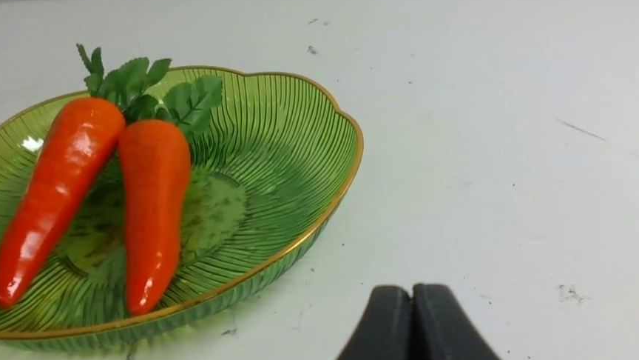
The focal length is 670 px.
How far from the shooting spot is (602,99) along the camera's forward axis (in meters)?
0.512

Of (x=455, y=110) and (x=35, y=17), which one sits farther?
(x=35, y=17)

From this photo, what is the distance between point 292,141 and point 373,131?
0.232 ft

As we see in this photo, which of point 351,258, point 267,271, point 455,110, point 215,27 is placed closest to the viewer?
point 267,271

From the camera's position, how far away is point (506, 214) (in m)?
0.401

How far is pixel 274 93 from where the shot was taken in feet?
1.572

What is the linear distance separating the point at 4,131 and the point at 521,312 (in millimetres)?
340

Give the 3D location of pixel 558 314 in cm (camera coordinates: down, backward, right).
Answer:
(6.8, -33.1, 12.0)

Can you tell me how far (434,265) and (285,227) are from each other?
88mm

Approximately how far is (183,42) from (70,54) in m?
0.099

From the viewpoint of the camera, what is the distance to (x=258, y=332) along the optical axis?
33.8 cm

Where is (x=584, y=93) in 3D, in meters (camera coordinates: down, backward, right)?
(-0.069, -0.521, 0.213)

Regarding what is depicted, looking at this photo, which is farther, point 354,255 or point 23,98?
point 23,98

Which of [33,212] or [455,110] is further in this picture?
[455,110]

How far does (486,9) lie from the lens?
2.241 ft

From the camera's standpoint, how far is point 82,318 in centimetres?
35.0

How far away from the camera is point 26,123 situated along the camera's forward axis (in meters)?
0.463

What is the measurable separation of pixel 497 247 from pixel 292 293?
0.389ft

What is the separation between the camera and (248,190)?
0.434m

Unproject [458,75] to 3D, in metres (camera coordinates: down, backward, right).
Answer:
(-0.089, -0.560, 0.118)

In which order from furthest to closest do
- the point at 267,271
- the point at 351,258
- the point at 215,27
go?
the point at 215,27 > the point at 351,258 > the point at 267,271

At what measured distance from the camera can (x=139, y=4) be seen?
29.02 inches

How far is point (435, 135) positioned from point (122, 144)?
21.2 cm
